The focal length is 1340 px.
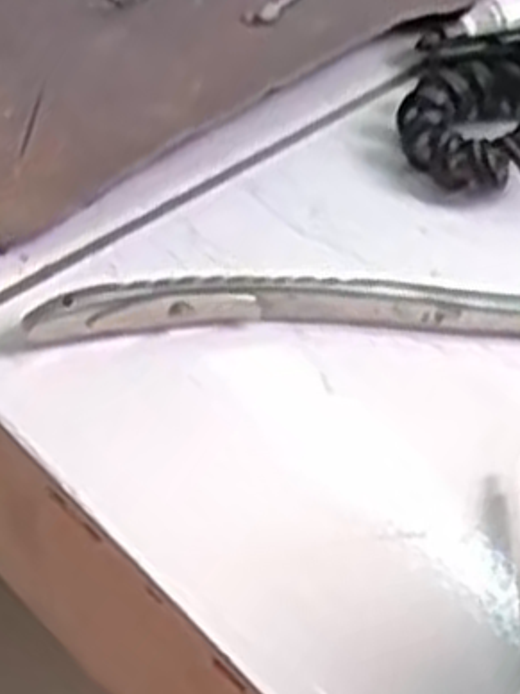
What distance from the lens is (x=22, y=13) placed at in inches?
15.14

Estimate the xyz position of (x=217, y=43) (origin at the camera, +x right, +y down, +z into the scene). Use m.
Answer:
(-0.012, -0.081, 0.380)

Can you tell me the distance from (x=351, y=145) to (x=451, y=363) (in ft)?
0.252

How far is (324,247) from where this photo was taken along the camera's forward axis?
342 mm

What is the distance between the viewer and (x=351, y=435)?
30.1 cm

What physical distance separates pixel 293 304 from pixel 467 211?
0.062 metres

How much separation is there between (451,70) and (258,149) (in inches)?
2.20

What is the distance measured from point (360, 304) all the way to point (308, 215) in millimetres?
38

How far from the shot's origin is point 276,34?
1.262 feet

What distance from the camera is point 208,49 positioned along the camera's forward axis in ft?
1.244

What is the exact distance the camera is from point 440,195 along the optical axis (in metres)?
0.353

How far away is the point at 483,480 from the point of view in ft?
0.964

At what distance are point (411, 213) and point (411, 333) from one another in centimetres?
4.2

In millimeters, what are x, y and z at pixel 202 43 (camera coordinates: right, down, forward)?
(-15, -81, 380)

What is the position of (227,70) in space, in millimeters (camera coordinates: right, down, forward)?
(-9, -73, 373)

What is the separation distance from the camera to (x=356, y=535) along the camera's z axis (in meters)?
0.284

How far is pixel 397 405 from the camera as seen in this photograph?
0.306 meters

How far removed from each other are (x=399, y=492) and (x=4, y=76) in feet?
0.522
